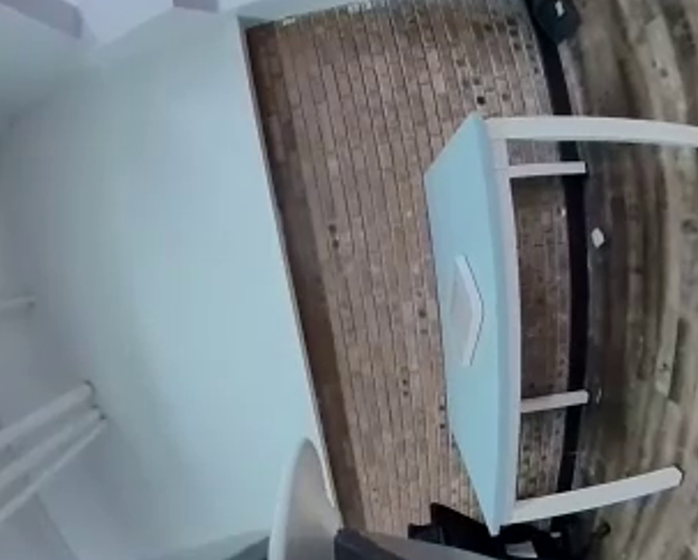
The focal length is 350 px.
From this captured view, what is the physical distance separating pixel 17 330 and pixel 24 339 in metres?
0.076

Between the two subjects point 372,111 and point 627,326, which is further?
point 372,111

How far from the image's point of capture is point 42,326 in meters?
1.751

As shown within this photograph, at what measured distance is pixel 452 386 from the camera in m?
1.561

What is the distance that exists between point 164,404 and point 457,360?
1.592 m

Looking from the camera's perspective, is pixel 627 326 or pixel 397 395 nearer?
pixel 627 326

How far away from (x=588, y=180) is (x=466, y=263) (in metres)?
1.013

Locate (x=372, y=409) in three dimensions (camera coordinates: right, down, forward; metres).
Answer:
(0.134, 0.690, 1.797)

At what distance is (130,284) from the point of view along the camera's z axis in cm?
168.5

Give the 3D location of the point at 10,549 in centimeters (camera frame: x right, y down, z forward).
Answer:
(-188.5, 136.2, 101.9)

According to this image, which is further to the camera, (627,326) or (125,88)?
(125,88)

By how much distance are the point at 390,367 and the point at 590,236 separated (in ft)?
3.933

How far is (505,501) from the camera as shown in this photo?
0.928m

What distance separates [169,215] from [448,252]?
1305 mm

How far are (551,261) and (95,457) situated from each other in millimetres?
3036

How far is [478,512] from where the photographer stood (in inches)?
71.24

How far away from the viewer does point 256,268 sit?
64.05 inches

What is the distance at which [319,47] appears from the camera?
1.648m

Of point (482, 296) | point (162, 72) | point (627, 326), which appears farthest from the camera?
point (162, 72)

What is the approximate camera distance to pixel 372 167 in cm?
168.7

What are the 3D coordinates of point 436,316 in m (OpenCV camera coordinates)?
(0.437, 0.173, 1.726)

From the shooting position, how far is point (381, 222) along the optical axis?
1708mm

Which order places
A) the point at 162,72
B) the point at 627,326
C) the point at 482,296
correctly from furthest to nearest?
1. the point at 162,72
2. the point at 627,326
3. the point at 482,296
